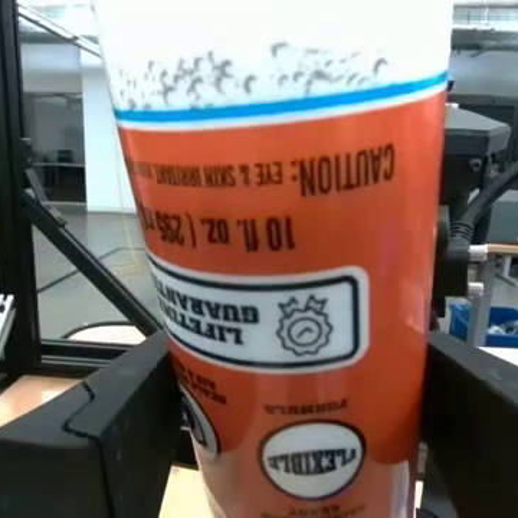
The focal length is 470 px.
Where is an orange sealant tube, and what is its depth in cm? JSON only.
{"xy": [279, 94], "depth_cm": 5.5}
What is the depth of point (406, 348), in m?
0.076
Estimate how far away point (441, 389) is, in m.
0.087
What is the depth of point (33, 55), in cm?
411.9
